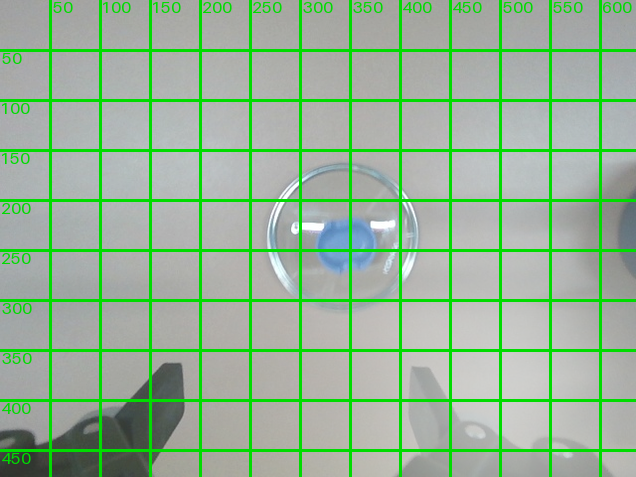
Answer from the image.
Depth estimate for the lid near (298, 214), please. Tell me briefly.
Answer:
Measured from the camera, the lid near (298, 214) is 17.6 inches away.
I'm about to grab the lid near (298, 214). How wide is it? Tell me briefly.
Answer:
The physical width of the lid near (298, 214) comes out to 6.9 inches.
